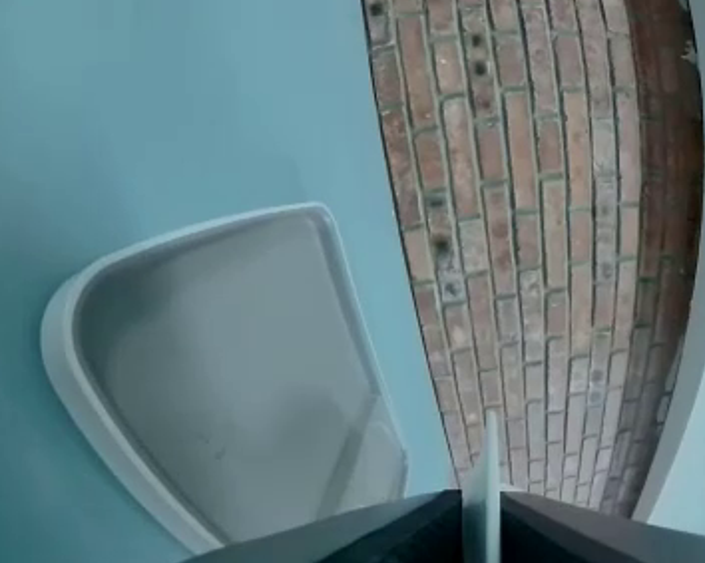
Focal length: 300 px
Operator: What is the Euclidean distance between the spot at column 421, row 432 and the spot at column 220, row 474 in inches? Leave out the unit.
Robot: 19.1
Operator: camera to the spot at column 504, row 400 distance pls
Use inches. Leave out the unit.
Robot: 26.0
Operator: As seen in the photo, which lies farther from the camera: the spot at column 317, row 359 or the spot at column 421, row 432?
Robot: spot at column 421, row 432
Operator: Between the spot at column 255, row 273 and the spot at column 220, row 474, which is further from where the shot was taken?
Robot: spot at column 255, row 273
